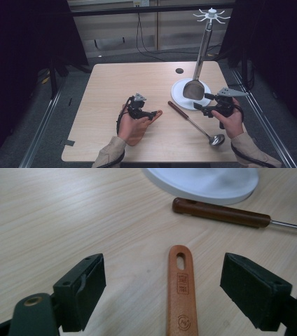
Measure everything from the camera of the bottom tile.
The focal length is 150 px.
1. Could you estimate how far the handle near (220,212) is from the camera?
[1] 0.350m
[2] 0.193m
2
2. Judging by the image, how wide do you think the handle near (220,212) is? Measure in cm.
1.7cm
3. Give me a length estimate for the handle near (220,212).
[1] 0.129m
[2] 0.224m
1
